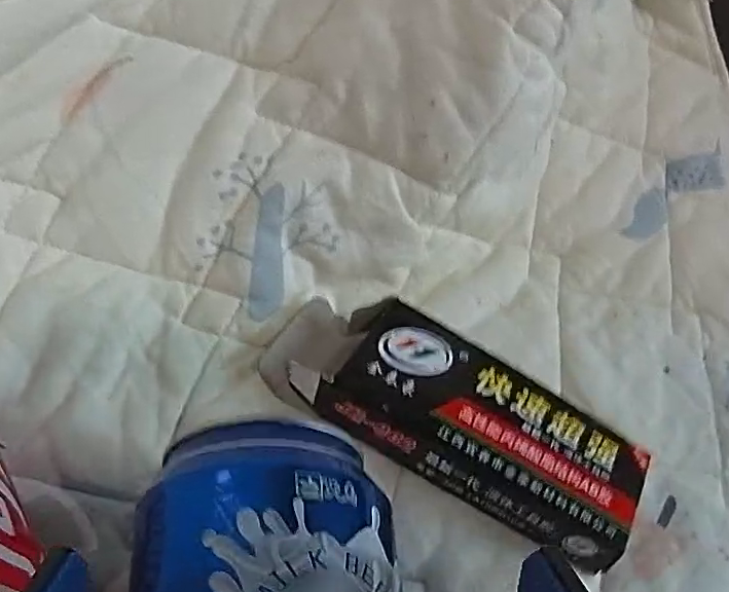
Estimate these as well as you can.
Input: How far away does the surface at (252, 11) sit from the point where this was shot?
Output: Approx. 8.3 inches.
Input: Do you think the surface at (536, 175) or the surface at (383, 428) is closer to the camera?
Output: The surface at (383, 428).
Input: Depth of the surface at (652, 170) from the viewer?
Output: Approx. 11.5 inches.
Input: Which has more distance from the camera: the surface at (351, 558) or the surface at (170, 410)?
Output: The surface at (170, 410).
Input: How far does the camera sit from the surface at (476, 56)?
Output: Approx. 8.1 inches.
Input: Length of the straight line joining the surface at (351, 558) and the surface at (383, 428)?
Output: Approx. 2.9 inches.
